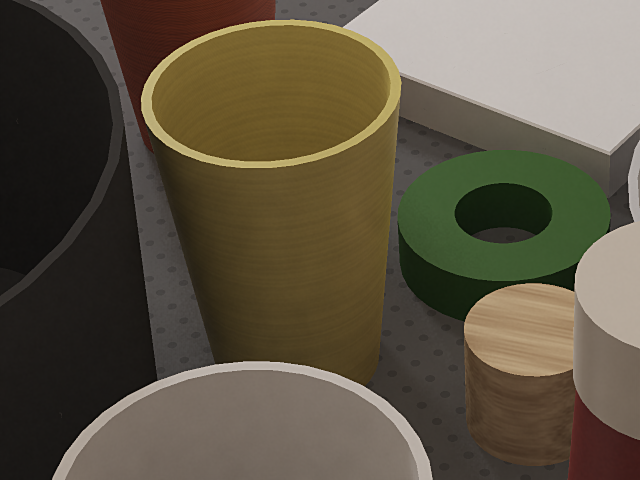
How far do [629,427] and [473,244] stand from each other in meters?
0.34

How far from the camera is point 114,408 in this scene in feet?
1.47

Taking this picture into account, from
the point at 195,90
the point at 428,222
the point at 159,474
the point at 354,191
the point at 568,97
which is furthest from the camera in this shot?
the point at 568,97

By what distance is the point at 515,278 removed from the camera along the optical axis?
59.2 centimetres

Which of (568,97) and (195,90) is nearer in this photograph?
(195,90)

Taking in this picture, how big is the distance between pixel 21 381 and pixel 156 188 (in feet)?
0.70

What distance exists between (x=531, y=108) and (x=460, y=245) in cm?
7.8

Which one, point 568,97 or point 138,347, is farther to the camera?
point 568,97

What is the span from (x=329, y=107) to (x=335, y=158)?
0.210 ft

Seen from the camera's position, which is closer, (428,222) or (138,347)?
(138,347)

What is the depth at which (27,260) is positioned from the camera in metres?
0.63

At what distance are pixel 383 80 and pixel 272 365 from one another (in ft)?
0.40

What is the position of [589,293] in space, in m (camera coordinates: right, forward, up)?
(0.037, 0.262, -0.007)

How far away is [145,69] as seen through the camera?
65.5 centimetres

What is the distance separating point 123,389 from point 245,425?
0.06 metres

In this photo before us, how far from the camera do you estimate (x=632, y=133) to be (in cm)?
64.7

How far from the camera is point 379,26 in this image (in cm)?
70.9

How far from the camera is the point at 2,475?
476 millimetres

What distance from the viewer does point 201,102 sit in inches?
22.22

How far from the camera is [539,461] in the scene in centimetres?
55.4

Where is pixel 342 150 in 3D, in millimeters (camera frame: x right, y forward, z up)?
(6, 510, 24)

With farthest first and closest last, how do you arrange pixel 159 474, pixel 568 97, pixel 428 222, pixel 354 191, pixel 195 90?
pixel 568 97, pixel 428 222, pixel 195 90, pixel 354 191, pixel 159 474

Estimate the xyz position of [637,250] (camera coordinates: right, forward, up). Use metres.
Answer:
(0.045, 0.269, -0.002)
